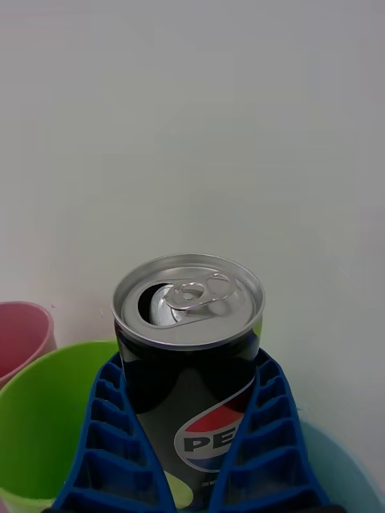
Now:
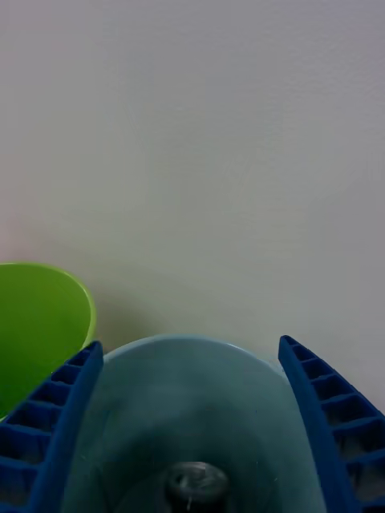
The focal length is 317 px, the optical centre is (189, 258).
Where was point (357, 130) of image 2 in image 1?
[372, 226]
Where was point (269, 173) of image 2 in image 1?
[301, 260]
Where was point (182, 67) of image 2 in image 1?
[223, 182]
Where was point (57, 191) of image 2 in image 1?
[118, 274]
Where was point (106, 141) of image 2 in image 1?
[161, 236]
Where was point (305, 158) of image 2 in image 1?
[331, 247]
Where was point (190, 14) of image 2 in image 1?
[228, 146]
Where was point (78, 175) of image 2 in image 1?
[136, 262]
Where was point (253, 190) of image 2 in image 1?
[289, 273]
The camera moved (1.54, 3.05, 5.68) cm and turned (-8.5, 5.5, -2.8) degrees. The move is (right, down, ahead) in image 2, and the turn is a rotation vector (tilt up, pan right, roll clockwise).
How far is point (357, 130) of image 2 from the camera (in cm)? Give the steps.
Match in image 1: (372, 226)
Lens distortion: small
Without the rotation = (372, 226) rotated by (8.5, -5.5, 2.8) degrees = (340, 188)
Shift in y = 188 - 130 = 58 px
Pixels from centre = 188 - 258 = -70 px
Depth = (focal length · move down - pixels from centre · move ahead) / shift = (317 · 3.05 - (-70) · 5.68) / 58 = (966.85 - (-397.6)) / 58 = 1364.45 / 58 = 23.5 cm
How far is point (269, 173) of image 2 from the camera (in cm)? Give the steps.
Match in image 1: (301, 260)
Lens distortion: small
Without the rotation = (301, 260) rotated by (8.5, -5.5, 2.8) degrees = (269, 218)
Shift in y = 218 - 173 = 45 px
Pixels from centre = 218 - 258 = -40 px
Depth = (focal length · move down - pixels from centre · move ahead) / shift = (317 · 3.05 - (-40) · 5.68) / 45 = (966.85 - (-227.2)) / 45 = 1194.05 / 45 = 26.5 cm
